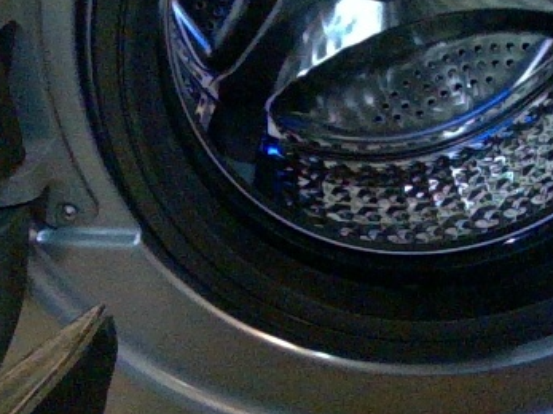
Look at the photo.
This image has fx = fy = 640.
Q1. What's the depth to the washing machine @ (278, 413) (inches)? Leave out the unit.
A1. 16.8

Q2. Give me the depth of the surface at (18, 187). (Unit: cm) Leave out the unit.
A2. 31.4

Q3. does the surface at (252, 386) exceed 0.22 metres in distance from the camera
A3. yes

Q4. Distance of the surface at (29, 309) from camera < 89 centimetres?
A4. yes

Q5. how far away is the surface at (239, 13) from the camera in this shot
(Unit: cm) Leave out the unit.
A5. 74.0

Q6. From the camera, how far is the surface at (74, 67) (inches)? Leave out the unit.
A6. 12.0

